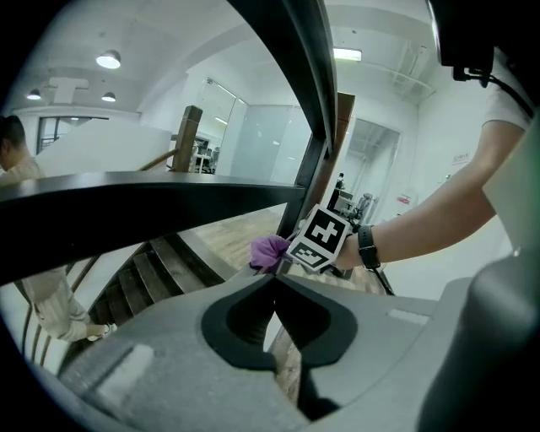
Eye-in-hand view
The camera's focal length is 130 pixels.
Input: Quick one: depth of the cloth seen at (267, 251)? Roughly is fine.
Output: 0.32 m.
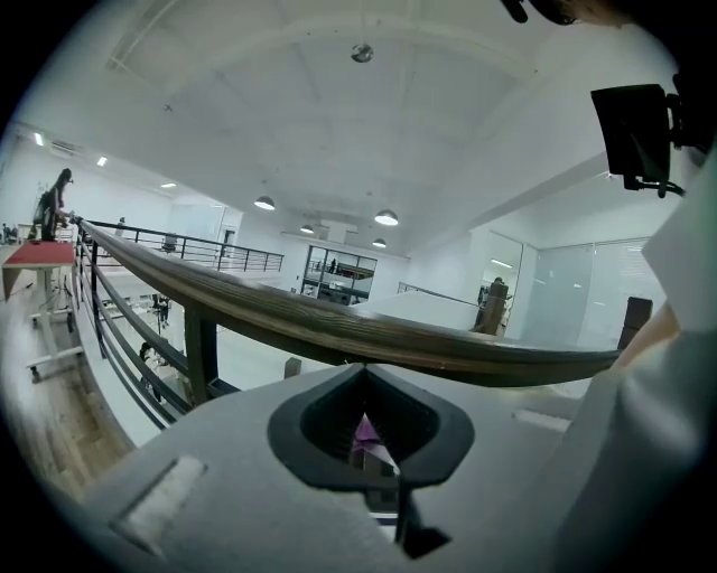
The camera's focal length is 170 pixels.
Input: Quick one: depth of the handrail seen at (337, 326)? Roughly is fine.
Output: 0.19 m.
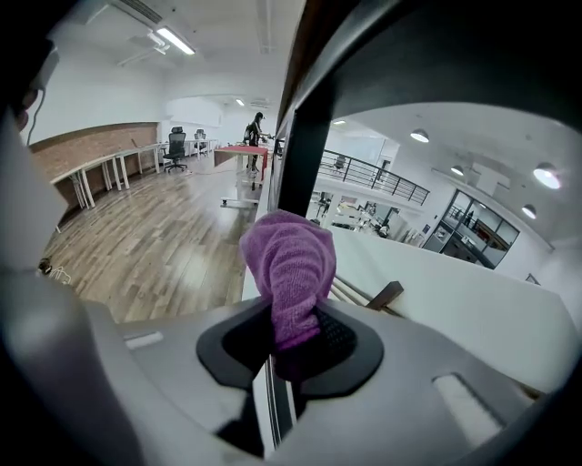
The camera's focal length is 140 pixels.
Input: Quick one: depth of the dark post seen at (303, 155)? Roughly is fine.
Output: 0.12 m.
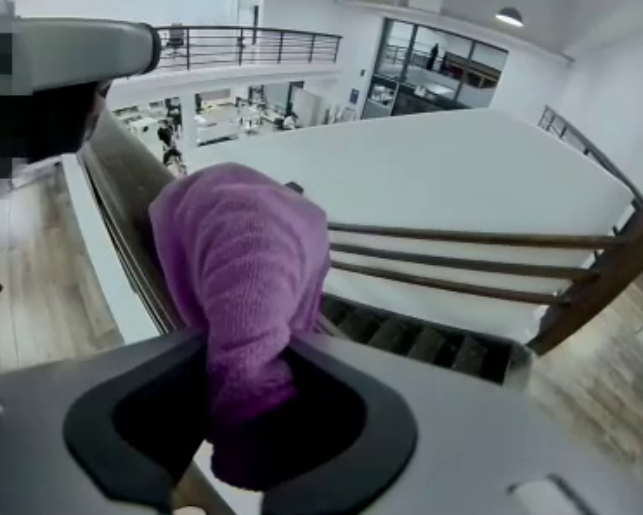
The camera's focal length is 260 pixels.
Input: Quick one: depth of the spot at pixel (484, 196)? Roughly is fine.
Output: 1.32 m.
